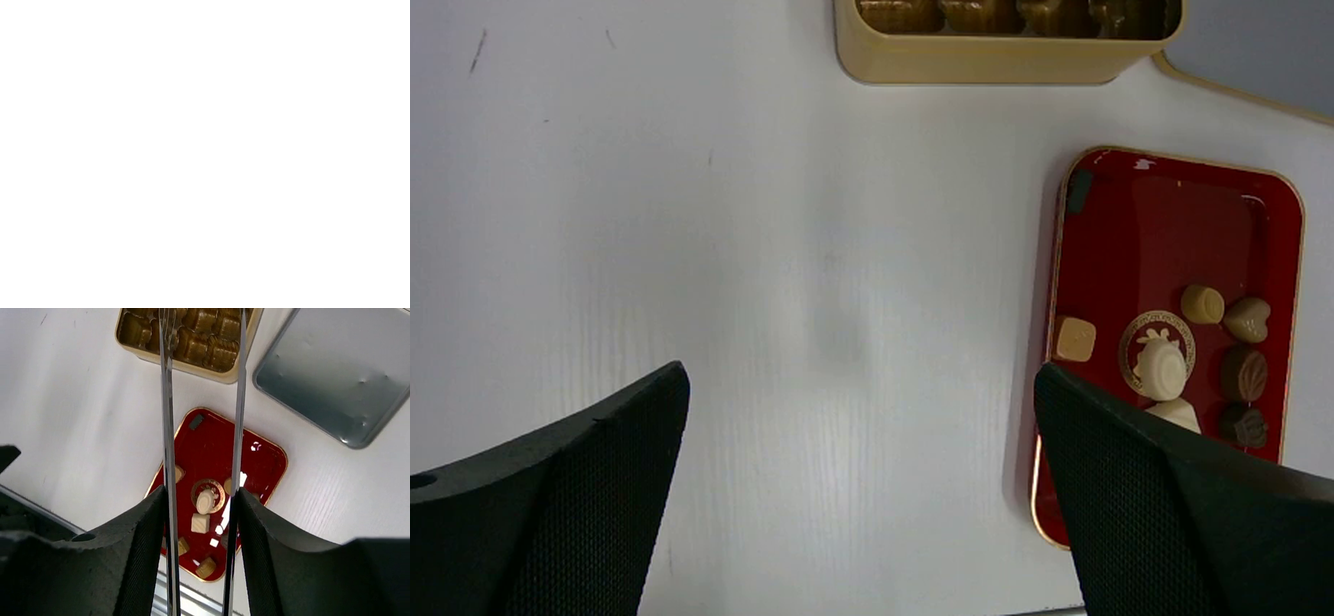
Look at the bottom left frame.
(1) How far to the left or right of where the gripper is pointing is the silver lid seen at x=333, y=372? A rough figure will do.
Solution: Maybe 18 cm right.
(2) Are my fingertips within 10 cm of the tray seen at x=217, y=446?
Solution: Nope
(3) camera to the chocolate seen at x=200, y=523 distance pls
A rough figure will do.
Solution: Roughly 38 cm.
